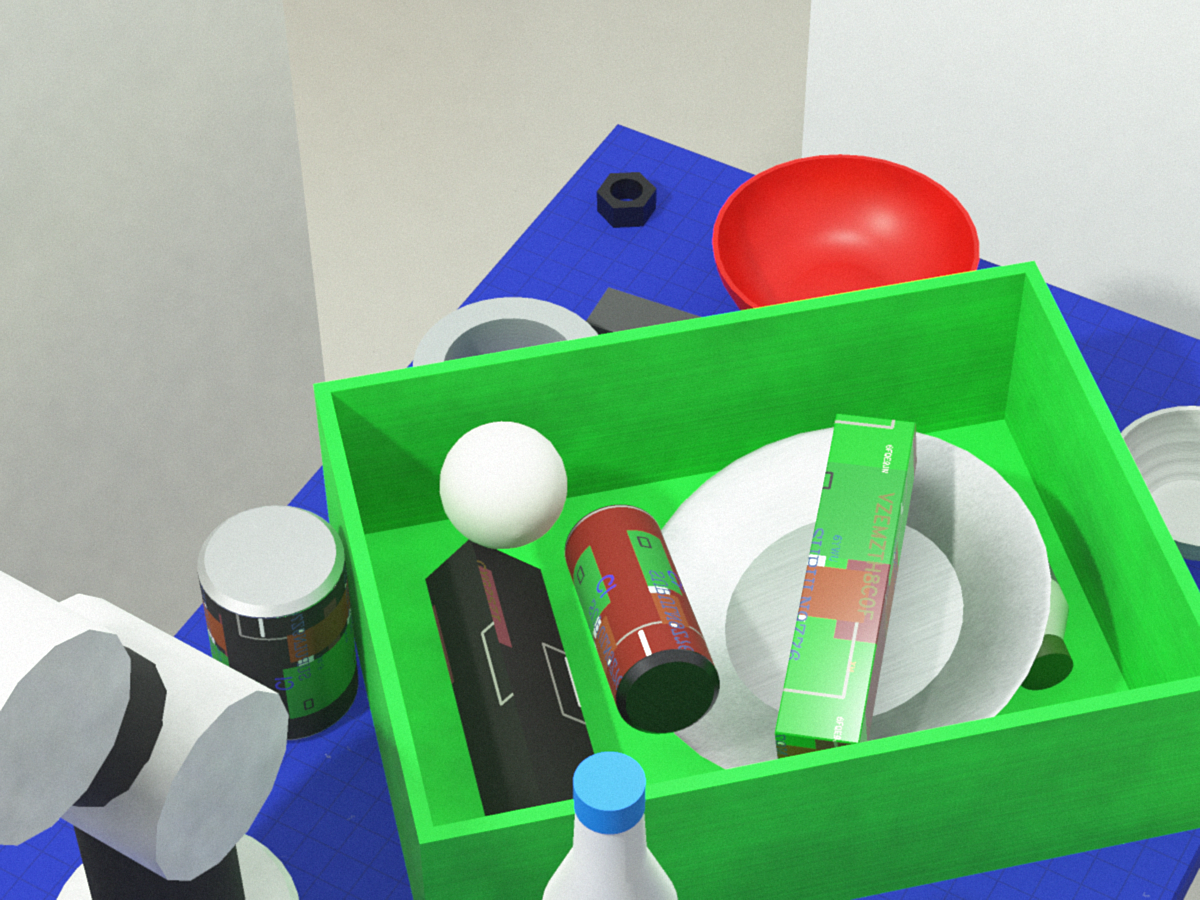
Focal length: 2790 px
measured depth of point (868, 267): 1.70m.
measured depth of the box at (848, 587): 1.41m.
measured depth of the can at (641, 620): 1.39m.
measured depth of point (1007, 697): 1.40m.
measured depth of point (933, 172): 2.12m.
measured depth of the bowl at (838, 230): 1.71m.
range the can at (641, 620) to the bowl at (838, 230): 0.41m.
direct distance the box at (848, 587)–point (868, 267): 0.34m.
